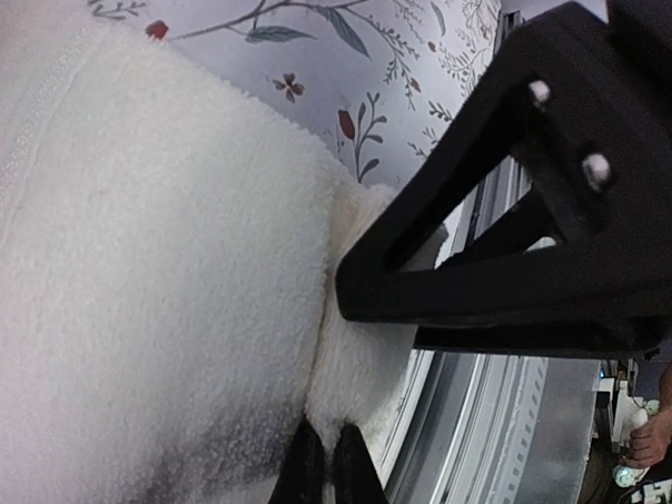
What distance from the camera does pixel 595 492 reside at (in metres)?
0.58

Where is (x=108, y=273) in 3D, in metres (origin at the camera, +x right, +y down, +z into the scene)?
(-0.043, 0.004, 0.063)

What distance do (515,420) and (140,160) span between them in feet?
0.80

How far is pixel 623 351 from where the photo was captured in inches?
3.24

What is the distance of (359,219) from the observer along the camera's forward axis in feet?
0.36

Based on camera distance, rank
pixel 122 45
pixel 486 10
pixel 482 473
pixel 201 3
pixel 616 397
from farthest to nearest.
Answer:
1. pixel 616 397
2. pixel 486 10
3. pixel 482 473
4. pixel 201 3
5. pixel 122 45

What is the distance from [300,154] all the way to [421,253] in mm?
42

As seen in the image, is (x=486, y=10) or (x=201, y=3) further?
(x=486, y=10)

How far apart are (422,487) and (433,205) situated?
0.14 m

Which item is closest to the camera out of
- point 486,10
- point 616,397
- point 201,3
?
point 201,3

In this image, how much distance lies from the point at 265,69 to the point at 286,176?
0.125 feet

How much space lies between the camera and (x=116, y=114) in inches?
2.57

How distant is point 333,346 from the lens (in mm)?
95

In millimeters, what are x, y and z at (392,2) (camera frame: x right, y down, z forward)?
(29, -127, 163)

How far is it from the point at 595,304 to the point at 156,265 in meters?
0.08

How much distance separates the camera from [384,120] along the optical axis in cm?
14.3

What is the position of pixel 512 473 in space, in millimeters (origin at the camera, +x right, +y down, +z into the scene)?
(119, 148, 206)

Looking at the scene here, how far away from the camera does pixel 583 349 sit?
0.09 meters

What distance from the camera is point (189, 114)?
0.08 meters

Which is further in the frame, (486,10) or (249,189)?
(486,10)

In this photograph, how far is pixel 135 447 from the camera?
0.06m

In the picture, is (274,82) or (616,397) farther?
(616,397)

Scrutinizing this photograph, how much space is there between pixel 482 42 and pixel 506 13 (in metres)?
0.27
